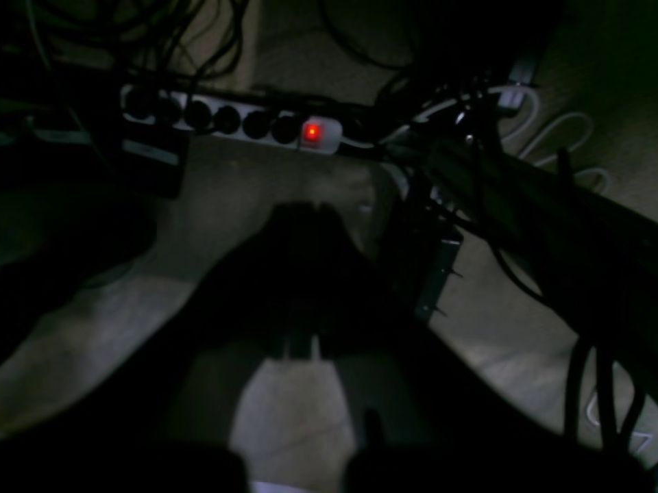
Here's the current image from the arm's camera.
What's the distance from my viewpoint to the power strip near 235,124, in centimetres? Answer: 50.9 cm
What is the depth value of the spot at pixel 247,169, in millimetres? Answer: 650 mm
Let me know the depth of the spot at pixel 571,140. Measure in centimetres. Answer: 64.1 cm
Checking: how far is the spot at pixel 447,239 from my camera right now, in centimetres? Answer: 63.7 cm
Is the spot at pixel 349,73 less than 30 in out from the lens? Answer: yes
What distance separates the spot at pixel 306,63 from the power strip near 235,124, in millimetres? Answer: 164 mm
